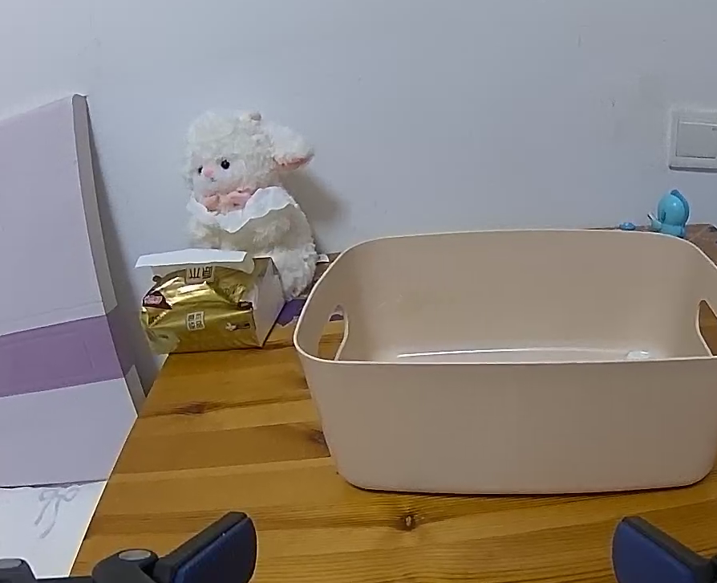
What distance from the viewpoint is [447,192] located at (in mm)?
798

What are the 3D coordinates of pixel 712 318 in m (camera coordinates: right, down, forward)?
(0.370, 0.019, 0.552)

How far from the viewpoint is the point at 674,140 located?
750mm

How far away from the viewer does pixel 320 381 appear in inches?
14.26

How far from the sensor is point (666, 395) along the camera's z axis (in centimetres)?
30.9

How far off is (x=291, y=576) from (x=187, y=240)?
576 mm

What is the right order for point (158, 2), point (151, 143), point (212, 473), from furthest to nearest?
point (151, 143) → point (158, 2) → point (212, 473)

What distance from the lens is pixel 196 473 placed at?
457 millimetres

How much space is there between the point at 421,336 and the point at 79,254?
1.566ft

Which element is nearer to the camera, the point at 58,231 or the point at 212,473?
the point at 212,473

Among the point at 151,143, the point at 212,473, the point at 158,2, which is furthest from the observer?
the point at 151,143

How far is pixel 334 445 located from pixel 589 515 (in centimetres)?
17.8

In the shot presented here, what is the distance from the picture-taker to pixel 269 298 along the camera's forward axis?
656mm

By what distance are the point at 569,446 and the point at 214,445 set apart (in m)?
0.29

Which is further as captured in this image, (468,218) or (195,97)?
(468,218)

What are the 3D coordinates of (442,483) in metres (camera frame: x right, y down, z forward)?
(0.055, 0.127, 0.380)

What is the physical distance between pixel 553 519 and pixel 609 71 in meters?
0.61

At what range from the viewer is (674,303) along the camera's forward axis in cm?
46.6

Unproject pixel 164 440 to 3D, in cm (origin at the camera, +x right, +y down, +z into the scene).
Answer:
(-17.5, 12.6, 50.2)

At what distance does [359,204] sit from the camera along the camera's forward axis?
0.81 meters

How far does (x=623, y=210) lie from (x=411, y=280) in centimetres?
44.3

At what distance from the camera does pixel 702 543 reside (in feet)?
1.02
